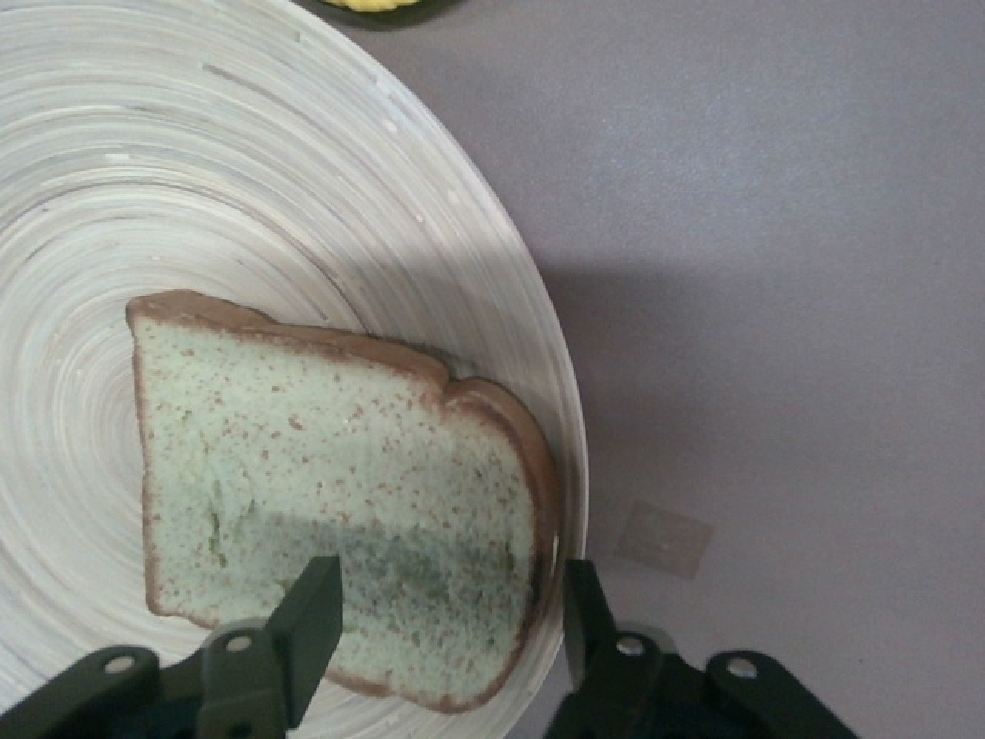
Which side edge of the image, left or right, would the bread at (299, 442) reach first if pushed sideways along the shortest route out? left
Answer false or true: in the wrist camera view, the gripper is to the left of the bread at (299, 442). false
